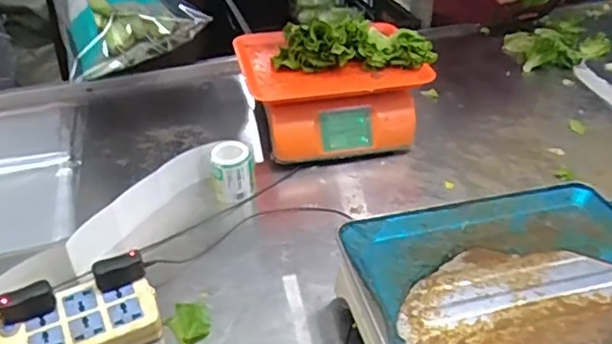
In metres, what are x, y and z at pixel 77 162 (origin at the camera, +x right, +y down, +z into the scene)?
(-0.358, -0.016, 0.934)

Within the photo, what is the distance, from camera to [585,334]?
0.541 metres

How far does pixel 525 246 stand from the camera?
63.9 centimetres

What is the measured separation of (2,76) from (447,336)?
3.846ft

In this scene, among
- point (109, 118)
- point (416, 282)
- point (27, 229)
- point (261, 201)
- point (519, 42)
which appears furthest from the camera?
point (519, 42)

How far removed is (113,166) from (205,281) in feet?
0.995

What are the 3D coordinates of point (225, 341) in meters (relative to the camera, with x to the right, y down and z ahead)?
(-0.091, 0.190, 0.665)

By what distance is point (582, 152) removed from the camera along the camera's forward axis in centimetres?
94.4

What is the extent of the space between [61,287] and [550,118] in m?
0.819

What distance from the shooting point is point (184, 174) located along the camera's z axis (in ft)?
2.875

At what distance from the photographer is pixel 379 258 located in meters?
0.628

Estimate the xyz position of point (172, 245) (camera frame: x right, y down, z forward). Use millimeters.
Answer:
(-177, 98, 790)

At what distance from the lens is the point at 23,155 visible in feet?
3.122

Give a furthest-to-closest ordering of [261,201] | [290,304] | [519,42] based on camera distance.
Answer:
[519,42] → [261,201] → [290,304]

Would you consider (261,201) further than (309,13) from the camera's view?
No

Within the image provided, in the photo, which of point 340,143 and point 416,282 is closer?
point 416,282

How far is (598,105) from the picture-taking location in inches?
41.26

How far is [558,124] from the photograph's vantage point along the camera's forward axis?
100.7 cm

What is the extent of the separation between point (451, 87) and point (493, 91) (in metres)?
0.081

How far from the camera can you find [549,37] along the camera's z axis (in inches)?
46.94

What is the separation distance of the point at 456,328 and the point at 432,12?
0.911 meters

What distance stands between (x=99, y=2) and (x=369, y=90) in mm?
421

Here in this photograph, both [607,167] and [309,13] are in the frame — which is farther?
[309,13]
